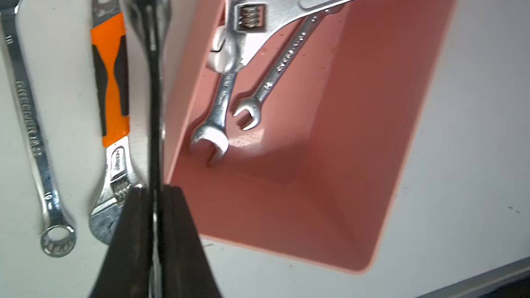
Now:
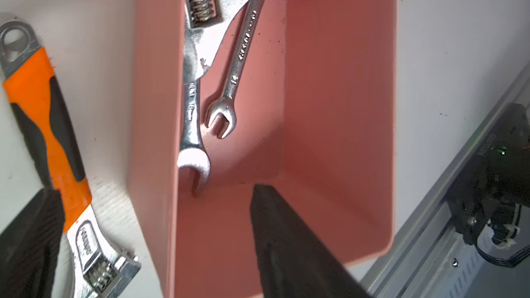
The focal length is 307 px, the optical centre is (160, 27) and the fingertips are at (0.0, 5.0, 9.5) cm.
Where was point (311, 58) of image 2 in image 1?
[347, 91]
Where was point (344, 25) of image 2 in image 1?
[383, 69]
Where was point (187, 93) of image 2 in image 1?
[222, 82]
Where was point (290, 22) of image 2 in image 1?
[338, 54]
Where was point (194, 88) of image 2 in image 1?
[230, 81]
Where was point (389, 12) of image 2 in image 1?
[425, 68]
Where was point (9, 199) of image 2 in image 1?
[75, 110]
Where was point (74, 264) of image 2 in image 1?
[106, 172]
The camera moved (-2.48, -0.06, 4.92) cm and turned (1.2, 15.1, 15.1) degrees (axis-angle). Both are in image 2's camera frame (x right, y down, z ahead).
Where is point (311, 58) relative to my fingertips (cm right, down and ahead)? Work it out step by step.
In image 1: (347, 91)
Lens distortion: small
Corrected for the turn = (347, 91) rotated by (-1.2, -15.1, -15.1) degrees = (260, 54)
Parallax in x = 260 - 311 = -51 px
Pixels from centre = 260 - 160 = 100 px
Depth = (focal length * move right - pixels from centre * move ahead) / parallax = (307 * (-2.48) - 100 * 4.92) / (-51) = (-761.36 - 492) / (-51) = -1253.36 / (-51) = 24.6 cm
Right of the camera: about 12.2 cm
Down from the camera: about 2.3 cm
From the fingertips = (right, down, depth) - fingertips = (12.2, 2.3, 24.6) - (0.0, 5.0, 9.5) = (12.2, -2.7, 15.1) cm
Between the fingers? no
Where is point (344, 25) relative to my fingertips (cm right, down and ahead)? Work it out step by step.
In image 1: (383, 69)
Lens distortion: small
Corrected for the turn = (383, 69) rotated by (-1.2, -15.1, -15.1) degrees = (281, 27)
Parallax in x = 281 - 344 = -63 px
Pixels from centre = 281 - 160 = 121 px
Depth = (focal length * move right - pixels from centre * move ahead) / parallax = (307 * (-2.48) - 121 * 4.92) / (-63) = (-761.36 - 595.32) / (-63) = -1356.68 / (-63) = 21.5 cm
Right of the camera = (x - centre x) * depth / focal length = (344 - 160) * 21.5 / 307 = 12.9 cm
Down from the camera = (y - centre y) * depth / focal length = (25 - 27) * 21.5 / 307 = -0.1 cm
From the fingertips = (right, down, depth) - fingertips = (12.9, -0.1, 21.5) - (0.0, 5.0, 9.5) = (12.9, -5.1, 12.0) cm
Between the fingers? no
